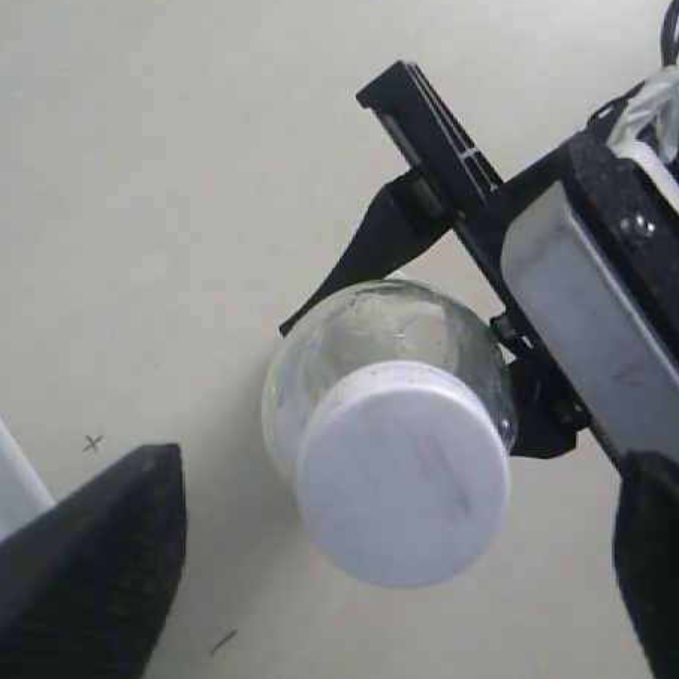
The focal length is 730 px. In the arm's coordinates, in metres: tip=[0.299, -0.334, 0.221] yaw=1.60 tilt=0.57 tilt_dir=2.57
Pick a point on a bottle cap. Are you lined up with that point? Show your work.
Bottle cap: at (403, 491)
Spot straight below the gripper: (410, 501)
Error right in the image ≈ -0.001 m
Error up in the image ≈ 0.002 m
Image right, in the arm's axes = (cos(yaw), sin(yaw)) = (cos(1.60), sin(1.60)) = (-0.029, 1.000)
Image up, in the arm's axes = (-sin(yaw), cos(yaw)) = (-1.000, -0.029)
Move = error right × image right + error up × image up = -0.001 × (-0.029, 1.000) + 0.002 × (-1.000, -0.029) = (-0.002, -0.001) m
Target = tip + move = (0.299, -0.334) + (-0.002, -0.001) = (0.297, -0.335) m
Length of the move = √((-0.002)² + (-0.001)²) = 0.002 m
Lined up (within 0.02 m)? 0.002 < 0.02, so yes
